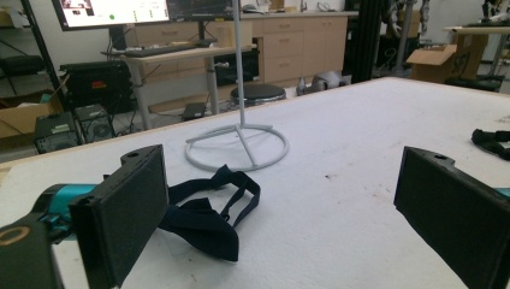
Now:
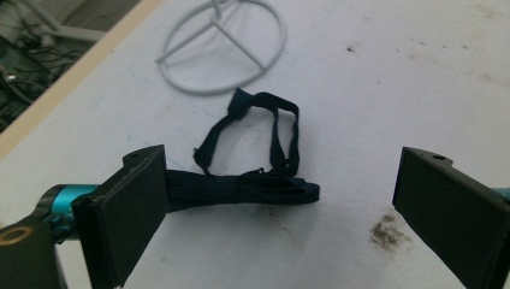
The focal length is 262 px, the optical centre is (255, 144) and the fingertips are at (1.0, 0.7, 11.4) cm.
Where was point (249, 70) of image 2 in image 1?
[245, 165]
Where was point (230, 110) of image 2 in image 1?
[212, 178]
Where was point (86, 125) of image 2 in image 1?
[111, 159]
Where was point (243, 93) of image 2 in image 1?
[226, 168]
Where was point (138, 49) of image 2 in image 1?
[181, 134]
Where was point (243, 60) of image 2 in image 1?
[245, 159]
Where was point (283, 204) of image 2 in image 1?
[205, 252]
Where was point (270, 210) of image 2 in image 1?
[191, 256]
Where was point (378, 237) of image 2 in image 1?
out of view
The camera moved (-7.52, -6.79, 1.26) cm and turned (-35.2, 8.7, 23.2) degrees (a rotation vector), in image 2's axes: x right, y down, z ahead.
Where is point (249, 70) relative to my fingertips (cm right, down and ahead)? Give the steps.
Same point in image 1: (245, 165)
Lens distortion: small
With the camera's turn undone = (245, 165) rotated by (35.2, -8.7, -23.2) degrees = (174, 5)
Shift in x = 174 - 249 = -75 px
Pixels from centre = 174 - 255 = -81 px
Depth = (focal length * move right - pixels from centre * move ahead) / shift = (262 * (-7.52) - (-81) * 1.26) / (-75) = (-1970.24 - (-102.06)) / (-75) = -1868.18 / (-75) = 24.9 cm
Right of the camera = (x - centre x) * depth / focal length = (249 - 255) * 24.9 / 262 = -0.6 cm
Down from the camera = (y - centre y) * depth / focal length = (70 - 144) * 24.9 / 262 = -7.0 cm
Offset = (right, down, depth) - fingertips = (-0.6, -7.0, 24.9) - (1.0, 0.7, 11.4) = (-1.6, -7.7, 13.5) cm
Between the fingers? no
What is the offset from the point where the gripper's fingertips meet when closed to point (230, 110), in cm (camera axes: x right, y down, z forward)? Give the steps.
Same point in image 1: (212, 178)
Lens distortion: small
With the camera's turn undone = (212, 178) rotated by (35.2, -8.7, -23.2) degrees = (147, 36)
Shift in x = 147 - 230 = -83 px
Pixels from centre = 147 - 255 = -108 px
Depth = (focal length * move right - pixels from centre * move ahead) / shift = (262 * (-7.52) - (-108) * 1.26) / (-83) = (-1970.24 - (-136.08)) / (-83) = -1834.16 / (-83) = 22.1 cm
Right of the camera = (x - centre x) * depth / focal length = (230 - 255) * 22.1 / 262 = -2.1 cm
Down from the camera = (y - centre y) * depth / focal length = (110 - 144) * 22.1 / 262 = -2.9 cm
Offset = (right, down, depth) - fingertips = (-2.1, -2.9, 22.1) - (1.0, 0.7, 11.4) = (-3.1, -3.6, 10.7) cm
Between the fingers? no
